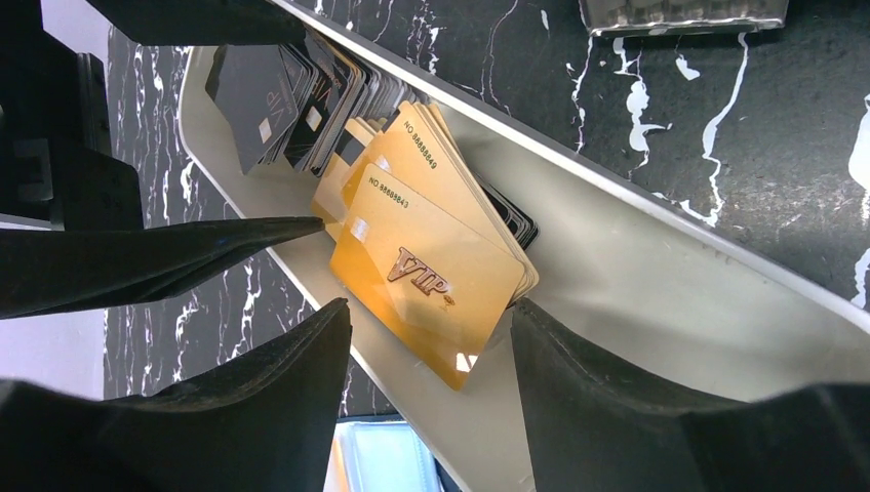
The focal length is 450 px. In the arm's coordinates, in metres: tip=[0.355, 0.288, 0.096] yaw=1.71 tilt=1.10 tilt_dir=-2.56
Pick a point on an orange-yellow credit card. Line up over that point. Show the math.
Orange-yellow credit card: at (421, 269)
Going straight down, the gripper lands at: (444, 300)
Error right in the image ≈ -0.011 m
Error up in the image ≈ 0.012 m
Image right, in the arm's axes = (cos(yaw), sin(yaw)) = (cos(1.71), sin(1.71)) = (-0.139, 0.990)
Image up, in the arm's axes = (-sin(yaw), cos(yaw)) = (-0.990, -0.139)
Move = error right × image right + error up × image up = -0.011 × (-0.139, 0.990) + 0.012 × (-0.990, -0.139) = (-0.010, -0.013) m
New position = tip + move = (0.355, 0.288) + (-0.010, -0.013) = (0.345, 0.275) m
Distance to move = √((-0.010)² + (-0.013)²) = 0.016 m
Already lined up (within 0.02 m)? 0.016 < 0.02, so yes
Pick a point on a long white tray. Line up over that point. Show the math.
Long white tray: at (680, 301)
Going straight down, the gripper lands at: (444, 300)
Error right in the image ≈ 0.064 m
Error up in the image ≈ -0.002 m
Image right, in the arm's axes = (cos(yaw), sin(yaw)) = (cos(1.71), sin(1.71)) = (-0.139, 0.990)
Image up, in the arm's axes = (-sin(yaw), cos(yaw)) = (-0.990, -0.139)
Move = error right × image right + error up × image up = 0.064 × (-0.139, 0.990) + (-0.002) × (-0.990, -0.139) = (-0.007, 0.064) m
New position = tip + move = (0.355, 0.288) + (-0.007, 0.064) = (0.348, 0.352) m
Distance to move = √((-0.007)² + 0.064²) = 0.064 m
Already lined up (within 0.02 m)? 0.064 ≥ 0.02, so no
